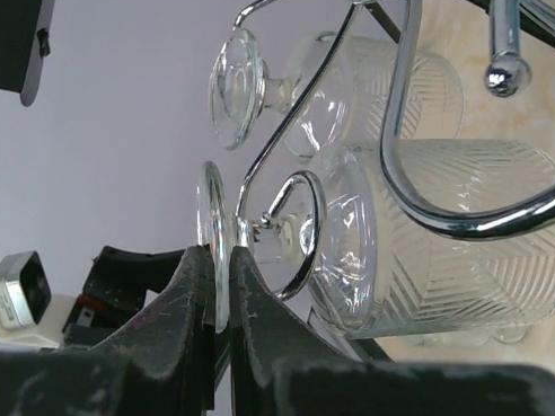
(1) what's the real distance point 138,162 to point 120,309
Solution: The straight-line distance between point 138,162 and point 120,309 is 352 millimeters.
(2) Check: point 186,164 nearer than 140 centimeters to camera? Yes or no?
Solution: Yes
